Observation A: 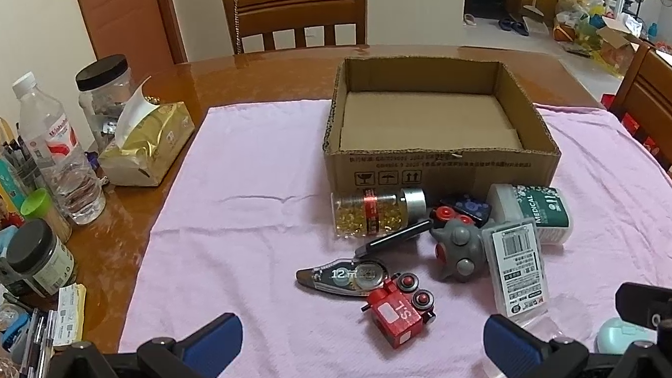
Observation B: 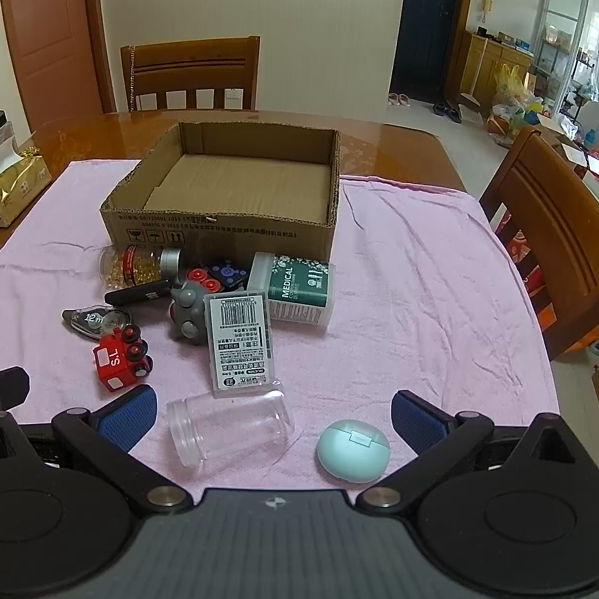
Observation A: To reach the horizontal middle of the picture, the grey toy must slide left.
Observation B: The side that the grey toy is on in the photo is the left.
